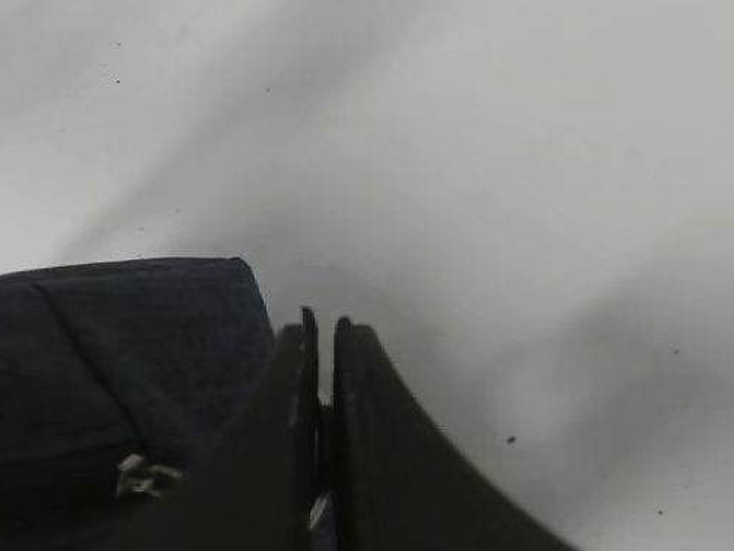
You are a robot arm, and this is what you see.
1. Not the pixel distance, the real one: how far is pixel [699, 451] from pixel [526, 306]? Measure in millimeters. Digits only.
60
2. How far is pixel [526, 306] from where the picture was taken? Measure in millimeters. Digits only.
226
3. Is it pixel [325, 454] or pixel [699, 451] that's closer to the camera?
pixel [325, 454]
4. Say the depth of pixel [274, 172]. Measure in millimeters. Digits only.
277
